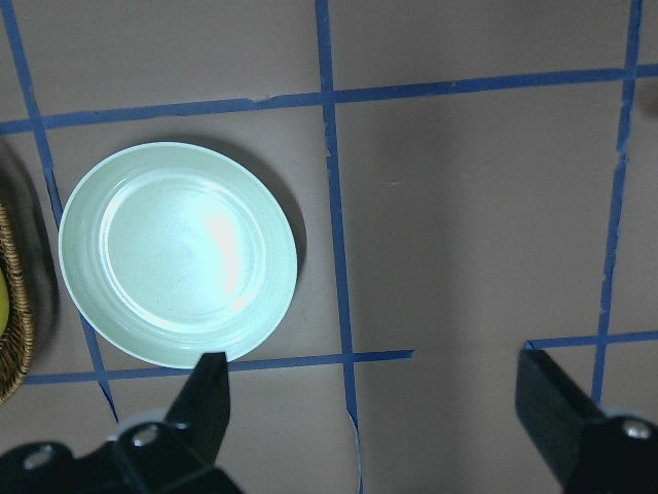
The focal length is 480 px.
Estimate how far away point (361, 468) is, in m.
0.495
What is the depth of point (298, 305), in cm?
43.9
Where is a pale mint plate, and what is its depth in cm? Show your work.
Position in the image: (179, 256)
Edge pixels: (63, 275), (291, 232)
Apparent span = sqrt((291 - 63)^2 + (275 - 232)^2) = 232 px
Physical span: about 19.5 cm
Depth = focal length * physical span / apparent span = 480 * 19.5 / 232 = 40.3 cm
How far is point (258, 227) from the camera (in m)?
0.404
